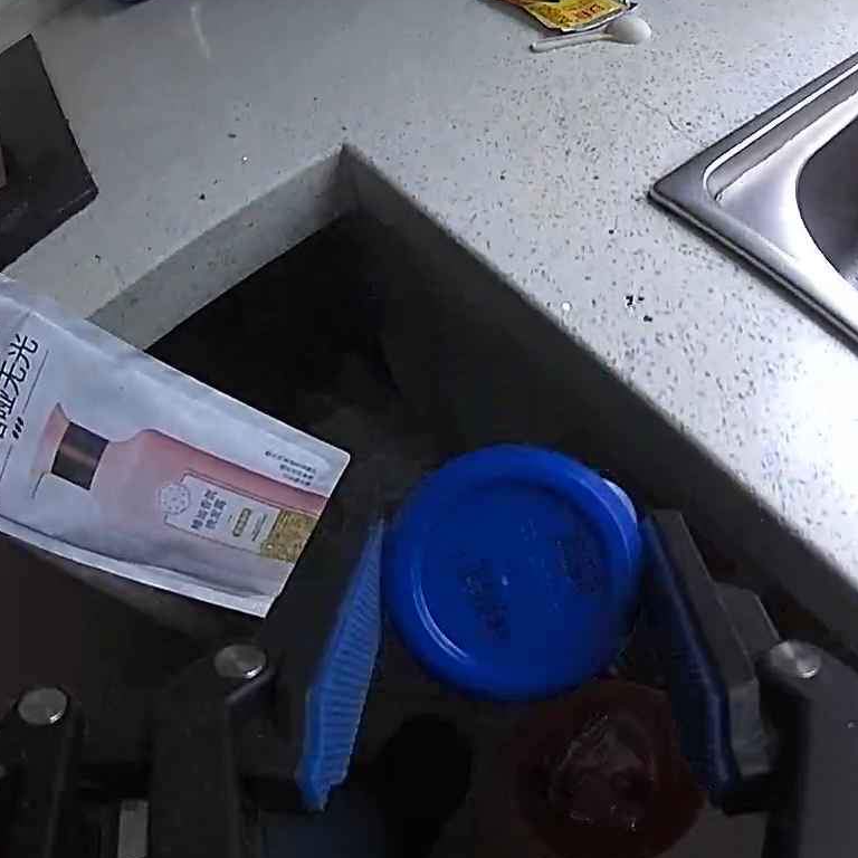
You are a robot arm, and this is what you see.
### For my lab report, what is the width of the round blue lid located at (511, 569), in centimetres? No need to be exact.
Just about 4 cm.

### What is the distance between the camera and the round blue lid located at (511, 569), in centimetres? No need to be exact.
Looks like 10 cm.

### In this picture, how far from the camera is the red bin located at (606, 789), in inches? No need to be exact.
Roughly 30 in.

